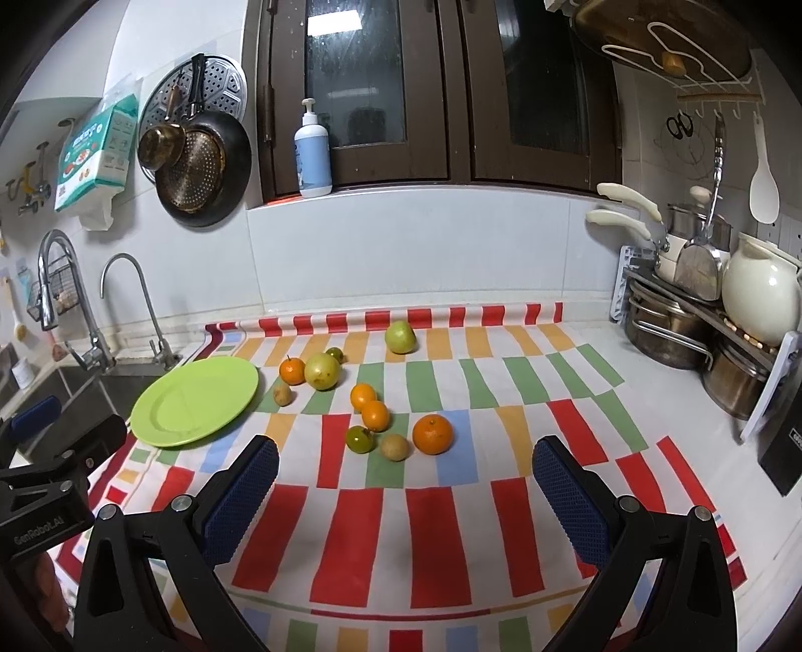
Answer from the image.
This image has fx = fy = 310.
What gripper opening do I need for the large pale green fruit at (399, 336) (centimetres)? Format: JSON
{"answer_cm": 4.6}
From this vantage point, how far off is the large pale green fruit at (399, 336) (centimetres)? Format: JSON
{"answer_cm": 46.4}
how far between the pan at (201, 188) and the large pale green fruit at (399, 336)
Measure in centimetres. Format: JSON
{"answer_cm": 43.6}
